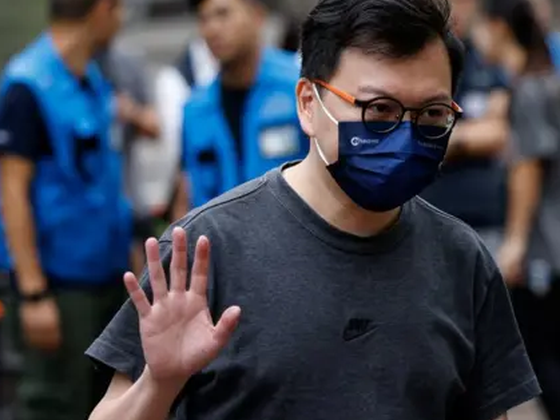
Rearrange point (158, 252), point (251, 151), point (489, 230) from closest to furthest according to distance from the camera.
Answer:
1. point (158, 252)
2. point (251, 151)
3. point (489, 230)

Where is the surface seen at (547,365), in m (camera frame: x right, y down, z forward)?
(1.05, 0.61, 12.48)

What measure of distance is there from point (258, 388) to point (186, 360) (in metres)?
0.25

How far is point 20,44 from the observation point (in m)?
16.0

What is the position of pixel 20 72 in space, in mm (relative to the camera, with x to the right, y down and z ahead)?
(-915, -484, 11292)

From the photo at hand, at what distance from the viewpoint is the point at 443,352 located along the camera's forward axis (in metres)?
5.61

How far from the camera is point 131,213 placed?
1211 cm

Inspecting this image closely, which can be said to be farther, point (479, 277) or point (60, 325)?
point (60, 325)

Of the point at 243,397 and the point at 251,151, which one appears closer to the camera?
the point at 243,397

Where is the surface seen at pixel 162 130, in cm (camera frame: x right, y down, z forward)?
(-54, -36, 1465)

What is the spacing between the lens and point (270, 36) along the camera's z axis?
29233 mm

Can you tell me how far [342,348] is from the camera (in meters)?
5.43

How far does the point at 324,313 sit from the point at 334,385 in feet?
0.41

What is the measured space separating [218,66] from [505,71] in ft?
14.9

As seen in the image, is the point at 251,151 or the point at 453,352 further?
the point at 251,151

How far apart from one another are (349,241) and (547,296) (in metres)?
7.07

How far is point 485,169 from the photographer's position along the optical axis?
13.2 m

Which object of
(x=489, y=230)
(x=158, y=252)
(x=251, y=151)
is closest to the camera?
(x=158, y=252)

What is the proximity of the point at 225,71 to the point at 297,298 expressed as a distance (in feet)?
18.2

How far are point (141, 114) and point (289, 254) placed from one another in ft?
28.2

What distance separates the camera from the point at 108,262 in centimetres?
1169

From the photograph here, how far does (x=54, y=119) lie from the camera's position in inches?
443

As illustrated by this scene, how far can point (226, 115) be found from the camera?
10893 mm
